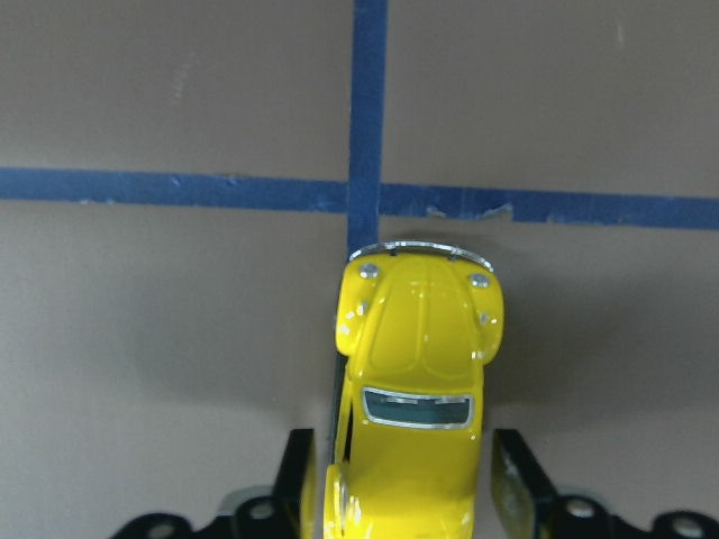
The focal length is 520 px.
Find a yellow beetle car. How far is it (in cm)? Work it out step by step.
Location: (420, 311)
Edges: (342, 388), (482, 397)
Apparent span = √((482 − 342)² + (397 − 388)²) = 140 px
Real span ≈ 3.8 cm
Depth = focal length × real span ÷ apparent span = 520 × 3.8 ÷ 140 = 14.1 cm
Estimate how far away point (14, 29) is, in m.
0.154
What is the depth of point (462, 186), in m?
0.162
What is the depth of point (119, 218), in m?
0.164
